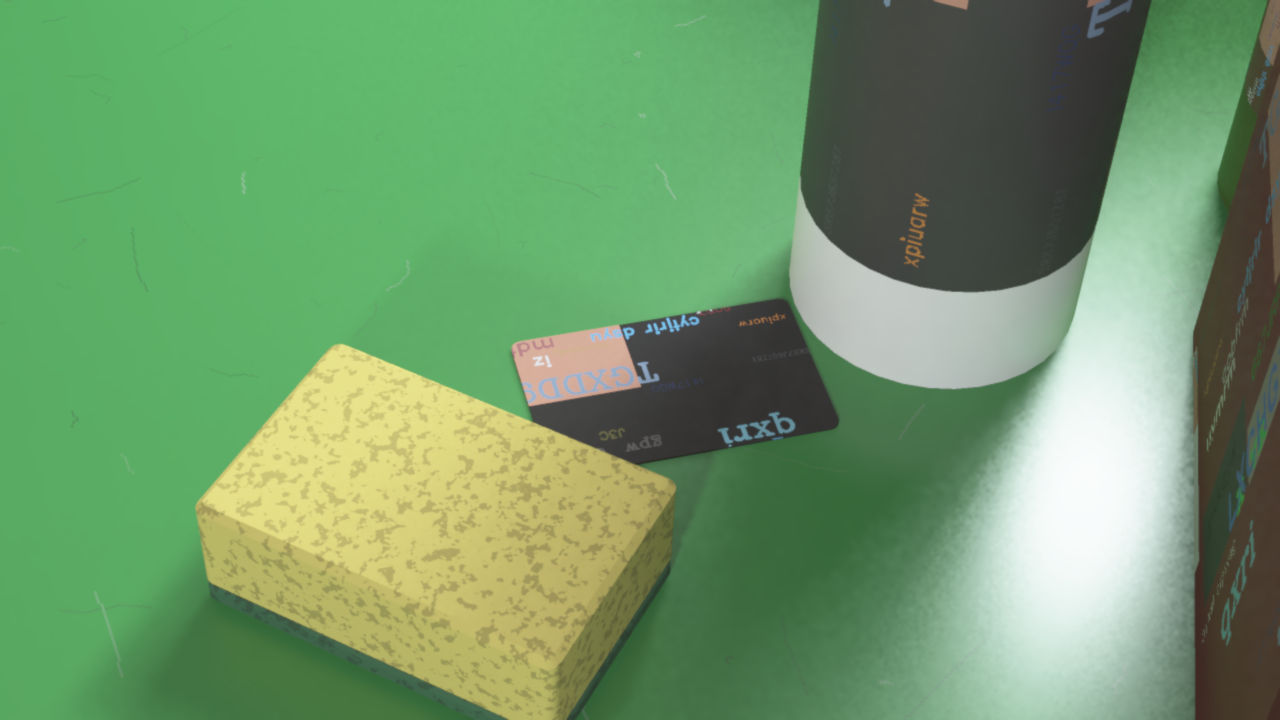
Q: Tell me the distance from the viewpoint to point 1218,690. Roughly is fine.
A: Somewhere near 57 cm.
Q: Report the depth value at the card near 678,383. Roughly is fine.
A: Around 67 cm.
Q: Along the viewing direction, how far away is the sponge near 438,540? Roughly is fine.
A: Around 58 cm.
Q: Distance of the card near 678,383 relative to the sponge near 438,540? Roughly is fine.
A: It's about 12 cm.
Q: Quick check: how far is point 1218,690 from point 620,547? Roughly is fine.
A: Looks like 15 cm.
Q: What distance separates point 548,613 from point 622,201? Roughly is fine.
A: Looks like 20 cm.
